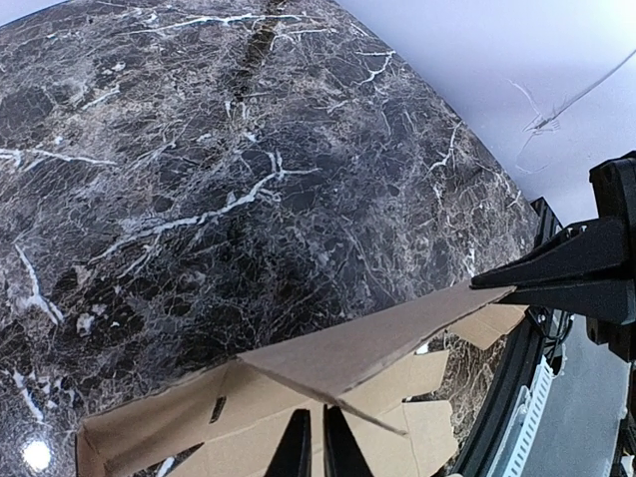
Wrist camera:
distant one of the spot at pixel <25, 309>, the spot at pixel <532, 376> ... the spot at pixel <532, 376>
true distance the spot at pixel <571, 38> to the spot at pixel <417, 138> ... 35.6 centimetres
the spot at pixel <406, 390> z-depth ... 27.8 centimetres
